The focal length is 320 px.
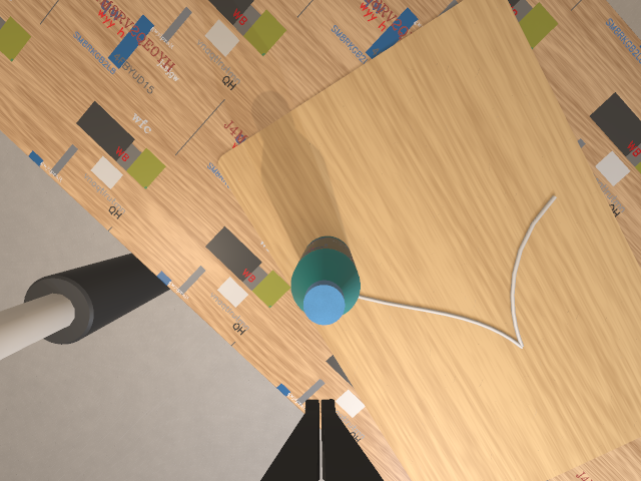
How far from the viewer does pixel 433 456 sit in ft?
1.38

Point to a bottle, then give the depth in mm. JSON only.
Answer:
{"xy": [325, 272], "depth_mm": 251}

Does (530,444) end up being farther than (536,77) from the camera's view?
Yes

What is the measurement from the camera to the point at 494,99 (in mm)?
359

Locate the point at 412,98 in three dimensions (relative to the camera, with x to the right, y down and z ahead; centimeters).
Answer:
(10.5, -16.3, 36.2)

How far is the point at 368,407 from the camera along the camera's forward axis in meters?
0.41

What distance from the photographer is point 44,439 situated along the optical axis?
4.020 feet

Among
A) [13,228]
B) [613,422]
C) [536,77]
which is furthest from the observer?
[13,228]

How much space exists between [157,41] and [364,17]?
0.24 m

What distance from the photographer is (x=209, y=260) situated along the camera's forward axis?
398 mm

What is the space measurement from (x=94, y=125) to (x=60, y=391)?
1294mm

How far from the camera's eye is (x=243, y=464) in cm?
120.8

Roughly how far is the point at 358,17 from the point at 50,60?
365 mm

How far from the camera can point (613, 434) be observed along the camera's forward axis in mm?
406

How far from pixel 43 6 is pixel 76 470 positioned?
159.5 centimetres

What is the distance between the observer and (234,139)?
37.8 centimetres

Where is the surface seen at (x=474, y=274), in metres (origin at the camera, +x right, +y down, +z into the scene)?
(0.188, 0.041, 0.386)

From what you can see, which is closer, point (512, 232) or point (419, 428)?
point (512, 232)
